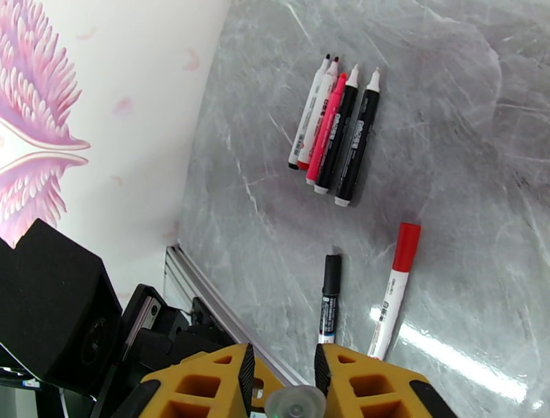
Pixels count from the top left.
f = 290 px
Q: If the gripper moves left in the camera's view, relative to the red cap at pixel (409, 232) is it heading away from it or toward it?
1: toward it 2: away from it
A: 2
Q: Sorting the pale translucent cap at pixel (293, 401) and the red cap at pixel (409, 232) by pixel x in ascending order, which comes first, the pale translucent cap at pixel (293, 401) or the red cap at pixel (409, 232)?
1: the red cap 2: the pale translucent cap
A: 2
